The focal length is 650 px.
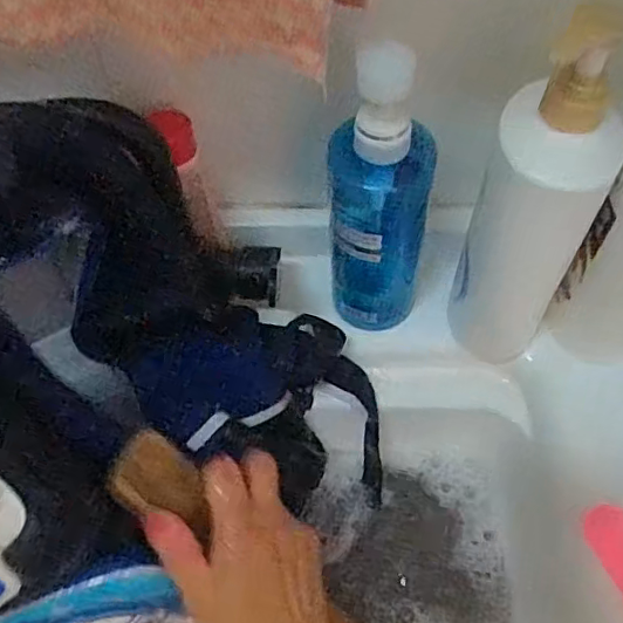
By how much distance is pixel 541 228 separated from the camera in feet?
1.407

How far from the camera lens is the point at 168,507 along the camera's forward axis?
14.04 inches

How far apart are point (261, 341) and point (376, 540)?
193 mm

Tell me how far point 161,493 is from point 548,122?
30.3cm

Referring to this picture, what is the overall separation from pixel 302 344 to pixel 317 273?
86 mm

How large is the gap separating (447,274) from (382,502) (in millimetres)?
201

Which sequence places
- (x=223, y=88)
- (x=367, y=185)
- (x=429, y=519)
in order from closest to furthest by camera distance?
(x=367, y=185) → (x=223, y=88) → (x=429, y=519)

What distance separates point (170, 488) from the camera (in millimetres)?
359

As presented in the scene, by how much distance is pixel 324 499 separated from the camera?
1.826 ft

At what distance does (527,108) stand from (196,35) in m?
0.195

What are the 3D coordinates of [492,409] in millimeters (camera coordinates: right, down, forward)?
(151, 81, 545)

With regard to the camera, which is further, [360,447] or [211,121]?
[360,447]

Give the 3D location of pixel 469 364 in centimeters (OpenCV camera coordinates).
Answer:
(13.2, 4.5, 54.9)

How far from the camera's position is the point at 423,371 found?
22.11 inches

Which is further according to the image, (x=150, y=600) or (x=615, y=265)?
(x=615, y=265)

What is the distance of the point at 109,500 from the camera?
1.121ft

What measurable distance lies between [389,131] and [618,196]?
0.152m

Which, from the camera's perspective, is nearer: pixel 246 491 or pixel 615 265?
pixel 246 491

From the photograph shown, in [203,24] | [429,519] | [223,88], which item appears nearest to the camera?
[203,24]

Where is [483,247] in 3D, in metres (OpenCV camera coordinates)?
(0.122, -0.045, 0.466)

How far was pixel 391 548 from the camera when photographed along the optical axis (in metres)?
0.538

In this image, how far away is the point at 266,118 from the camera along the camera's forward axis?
1.714 ft

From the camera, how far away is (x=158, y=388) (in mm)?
471
